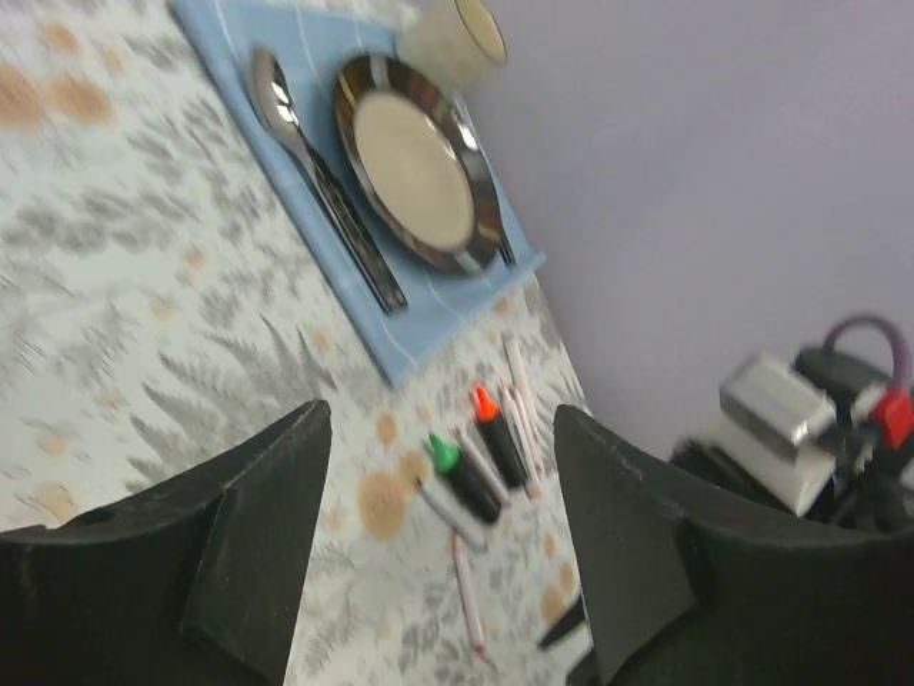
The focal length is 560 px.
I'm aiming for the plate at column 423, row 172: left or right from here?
Left

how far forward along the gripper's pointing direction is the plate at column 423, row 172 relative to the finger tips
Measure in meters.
~0.388 m

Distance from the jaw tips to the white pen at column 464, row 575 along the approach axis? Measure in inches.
~2.1 in

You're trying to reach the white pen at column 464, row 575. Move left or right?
Right

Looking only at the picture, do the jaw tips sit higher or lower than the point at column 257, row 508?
Higher

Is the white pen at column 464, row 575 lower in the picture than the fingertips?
Yes

